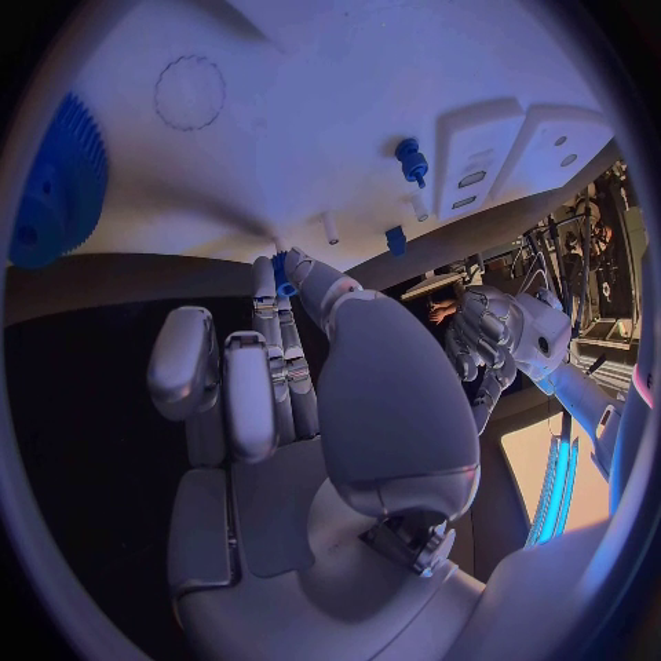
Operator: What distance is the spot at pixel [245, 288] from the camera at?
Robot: 215 millimetres
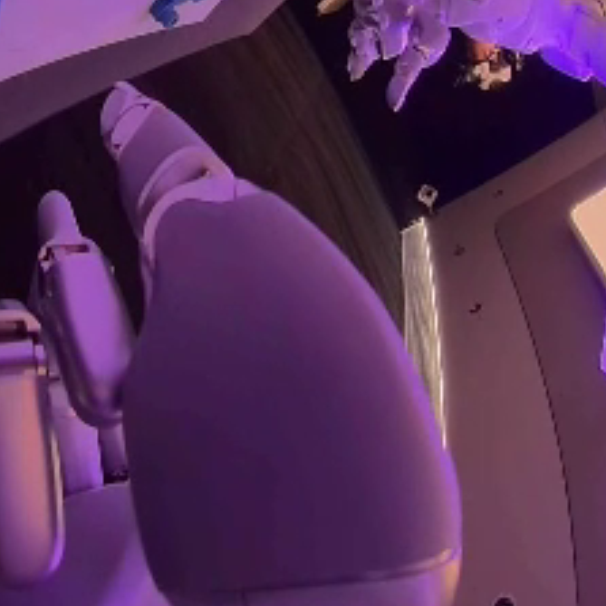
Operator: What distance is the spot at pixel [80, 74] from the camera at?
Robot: 254 millimetres
